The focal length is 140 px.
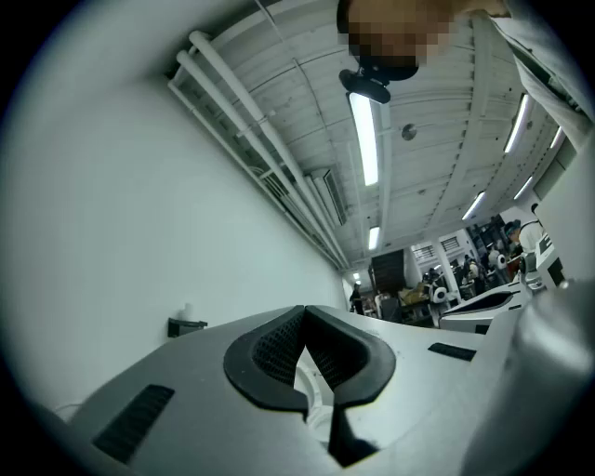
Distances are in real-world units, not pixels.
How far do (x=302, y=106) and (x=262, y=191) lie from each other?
1.014 meters

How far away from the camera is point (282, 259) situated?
1.607m

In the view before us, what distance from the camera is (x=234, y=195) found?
1.180 m

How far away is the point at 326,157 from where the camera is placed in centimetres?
155.9

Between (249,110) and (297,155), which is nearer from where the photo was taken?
(249,110)

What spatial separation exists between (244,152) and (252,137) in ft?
1.387

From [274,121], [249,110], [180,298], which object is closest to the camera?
[180,298]

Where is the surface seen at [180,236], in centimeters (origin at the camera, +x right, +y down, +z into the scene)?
(-66.3, -0.5, 65.0)

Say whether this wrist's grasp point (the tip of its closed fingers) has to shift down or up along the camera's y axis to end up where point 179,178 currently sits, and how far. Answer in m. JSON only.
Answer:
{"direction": "up", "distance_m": 0.429}

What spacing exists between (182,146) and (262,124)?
647 millimetres

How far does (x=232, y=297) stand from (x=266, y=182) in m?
1.272

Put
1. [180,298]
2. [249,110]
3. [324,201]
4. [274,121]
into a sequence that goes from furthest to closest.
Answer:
[324,201], [274,121], [249,110], [180,298]

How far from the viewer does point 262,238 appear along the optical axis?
4.585 feet

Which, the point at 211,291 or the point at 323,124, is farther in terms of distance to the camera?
the point at 323,124

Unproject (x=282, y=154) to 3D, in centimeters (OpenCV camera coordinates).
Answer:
(-16.5, -79.2, 122.5)

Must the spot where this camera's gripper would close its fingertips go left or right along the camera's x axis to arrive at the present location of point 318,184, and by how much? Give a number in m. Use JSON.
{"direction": "right", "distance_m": 0.230}

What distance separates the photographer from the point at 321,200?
1918mm

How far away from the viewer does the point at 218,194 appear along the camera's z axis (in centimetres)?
99.8

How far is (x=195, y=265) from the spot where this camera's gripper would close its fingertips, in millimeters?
843

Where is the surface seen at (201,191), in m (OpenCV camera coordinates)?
(-0.695, -0.324, 0.853)

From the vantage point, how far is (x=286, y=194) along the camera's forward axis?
1751 mm

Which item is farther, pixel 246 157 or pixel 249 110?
pixel 246 157

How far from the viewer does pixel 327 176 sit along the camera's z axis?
164.8 cm

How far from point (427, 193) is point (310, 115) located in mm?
2239

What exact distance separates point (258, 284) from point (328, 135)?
5.479ft

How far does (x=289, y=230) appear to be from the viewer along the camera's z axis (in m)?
2.060

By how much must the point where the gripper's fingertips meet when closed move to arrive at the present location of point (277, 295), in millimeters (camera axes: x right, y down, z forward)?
(-222, 512, 1199)
